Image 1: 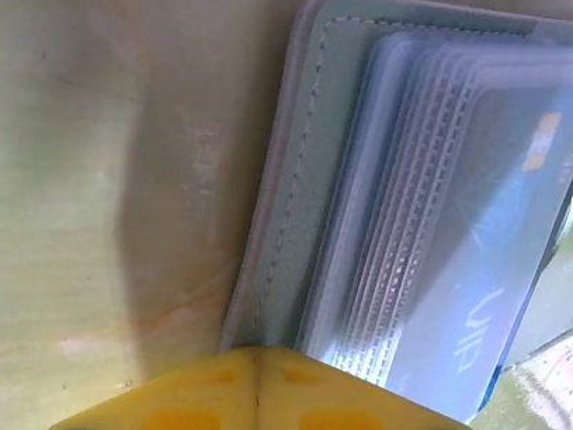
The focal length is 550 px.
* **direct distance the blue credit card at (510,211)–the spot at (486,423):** 13 cm
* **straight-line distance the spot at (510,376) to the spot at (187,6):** 18 cm
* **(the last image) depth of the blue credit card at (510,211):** 11 cm
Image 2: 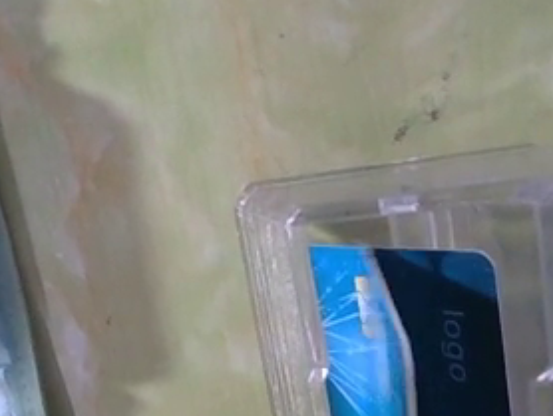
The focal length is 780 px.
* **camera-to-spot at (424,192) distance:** 15 cm
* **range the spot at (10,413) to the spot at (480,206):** 10 cm
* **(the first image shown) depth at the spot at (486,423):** 20 cm
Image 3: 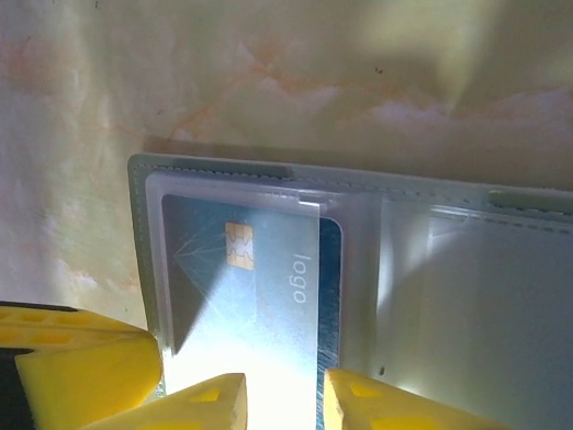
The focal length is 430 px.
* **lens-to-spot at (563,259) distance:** 7 cm
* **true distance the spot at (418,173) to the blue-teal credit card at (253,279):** 4 cm
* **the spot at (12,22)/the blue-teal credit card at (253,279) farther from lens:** the spot at (12,22)
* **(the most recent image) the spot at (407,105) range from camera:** 8 cm
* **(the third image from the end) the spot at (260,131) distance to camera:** 8 cm
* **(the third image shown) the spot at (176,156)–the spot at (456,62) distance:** 8 cm
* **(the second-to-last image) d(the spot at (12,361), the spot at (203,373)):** 4 cm
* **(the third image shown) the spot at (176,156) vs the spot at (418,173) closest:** the spot at (418,173)
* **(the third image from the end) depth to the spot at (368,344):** 10 cm
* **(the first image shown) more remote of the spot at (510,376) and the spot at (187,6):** the spot at (510,376)
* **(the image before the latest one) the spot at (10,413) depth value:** 16 cm
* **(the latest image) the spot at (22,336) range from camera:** 11 cm
